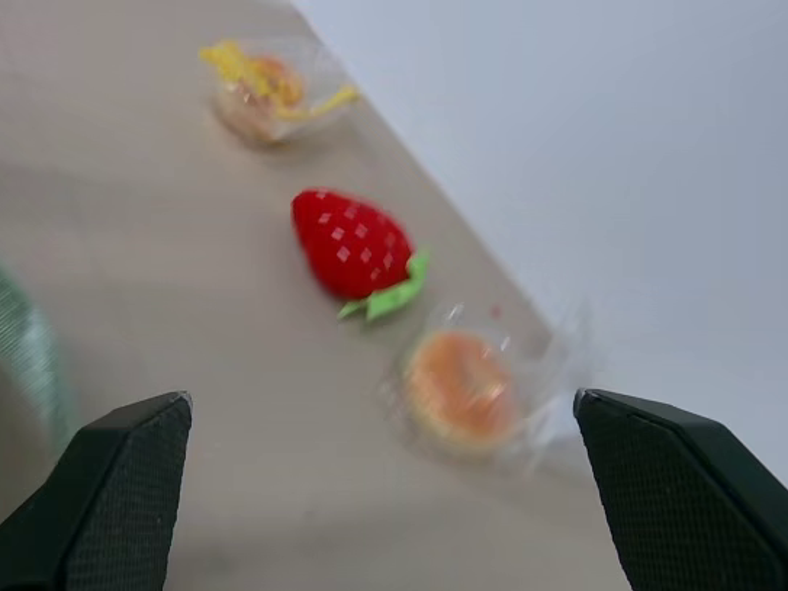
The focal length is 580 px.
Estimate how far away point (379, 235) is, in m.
0.42
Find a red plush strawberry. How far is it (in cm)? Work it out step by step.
Location: (363, 260)
Endpoints: (320, 189), (397, 307)
Size in pixels = √((397 − 320)² + (307 − 189)²) = 141 px
Physical size ≈ 10.4 cm
Distance = focal length × physical size ÷ size in pixels = 580 × 10.4 ÷ 141 = 42.8 cm
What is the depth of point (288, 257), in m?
0.43
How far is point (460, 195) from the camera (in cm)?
61.8
